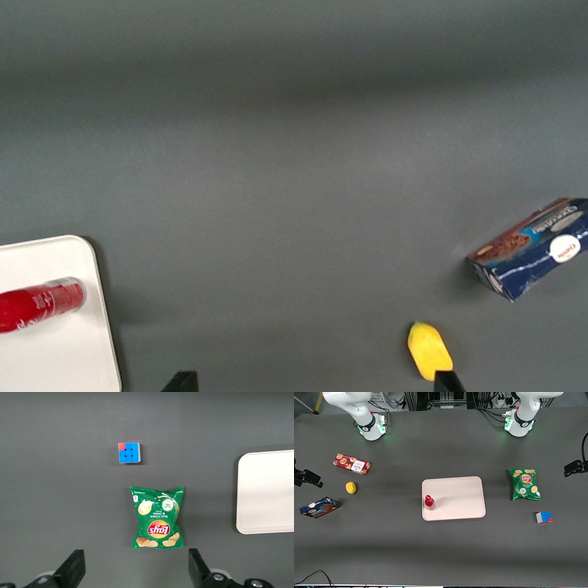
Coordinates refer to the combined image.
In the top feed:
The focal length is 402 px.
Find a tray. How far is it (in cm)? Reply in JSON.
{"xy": [57, 382], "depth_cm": 60.3}
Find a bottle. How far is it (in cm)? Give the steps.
Pixel: (40, 305)
Endpoints: (35, 286), (44, 319)
Apparent size = √((44 - 35)² + (319 - 286)²) = 34 px
Physical size ≈ 4.3 cm
Distance = focal length × physical size / apparent size = 402 × 4.3 / 34 = 50.8 cm
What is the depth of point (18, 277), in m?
0.595
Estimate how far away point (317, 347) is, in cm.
58.3
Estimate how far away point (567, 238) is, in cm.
41.7
